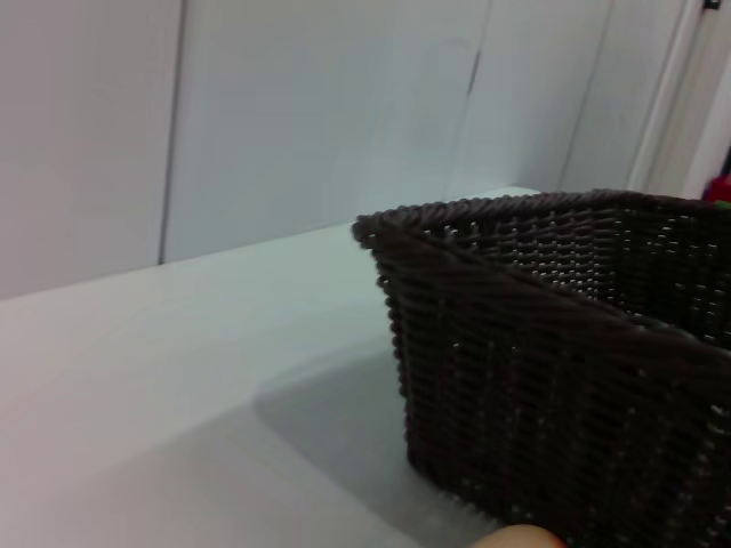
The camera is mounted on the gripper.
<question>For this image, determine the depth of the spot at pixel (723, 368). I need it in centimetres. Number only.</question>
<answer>20.0</answer>
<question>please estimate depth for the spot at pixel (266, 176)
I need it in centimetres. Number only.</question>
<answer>54.0</answer>
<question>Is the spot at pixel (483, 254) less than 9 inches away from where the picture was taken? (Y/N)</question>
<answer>N</answer>
